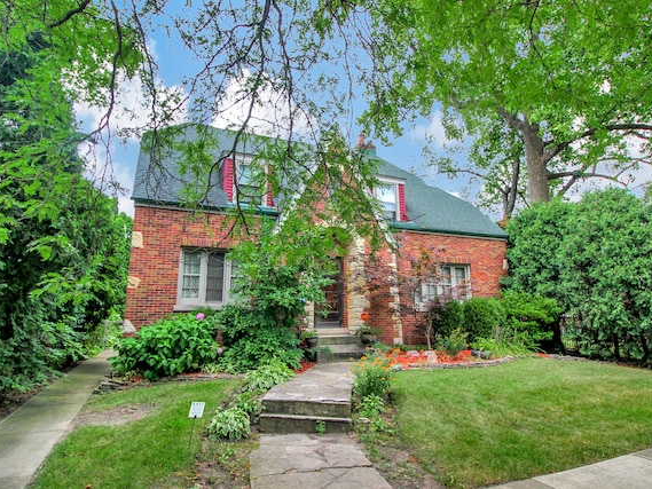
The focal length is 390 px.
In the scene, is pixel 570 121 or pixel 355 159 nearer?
pixel 355 159

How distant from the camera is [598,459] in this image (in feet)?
12.5

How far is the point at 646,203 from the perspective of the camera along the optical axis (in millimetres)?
8924

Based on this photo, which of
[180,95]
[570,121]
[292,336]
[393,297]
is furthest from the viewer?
[570,121]

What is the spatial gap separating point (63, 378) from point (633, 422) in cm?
890

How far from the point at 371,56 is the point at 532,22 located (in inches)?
50.7

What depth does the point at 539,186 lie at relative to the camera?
57.4 feet

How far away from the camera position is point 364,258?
33.0 ft

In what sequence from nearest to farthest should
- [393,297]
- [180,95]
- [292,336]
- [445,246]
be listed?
[180,95] → [292,336] → [393,297] → [445,246]

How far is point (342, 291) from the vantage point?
35.0ft

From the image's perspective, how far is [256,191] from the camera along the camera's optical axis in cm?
350

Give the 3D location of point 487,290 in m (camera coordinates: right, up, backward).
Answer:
(5.14, -1.46, -12.46)

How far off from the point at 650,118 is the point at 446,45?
58.1 ft

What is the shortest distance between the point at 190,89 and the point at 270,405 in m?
3.69

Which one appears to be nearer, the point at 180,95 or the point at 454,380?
the point at 180,95

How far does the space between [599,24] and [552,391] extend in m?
4.97

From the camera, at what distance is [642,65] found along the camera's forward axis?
3.24 metres

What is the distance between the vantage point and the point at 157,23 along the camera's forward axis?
10.6 ft

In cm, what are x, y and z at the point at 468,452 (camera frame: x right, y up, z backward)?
(140, -205, -385)

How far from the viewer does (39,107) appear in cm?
305

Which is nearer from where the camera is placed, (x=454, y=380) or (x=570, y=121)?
(x=454, y=380)

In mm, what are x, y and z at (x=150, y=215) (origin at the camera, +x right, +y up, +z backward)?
(-3828, 625, -8514)

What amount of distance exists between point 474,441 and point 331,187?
10.0 feet
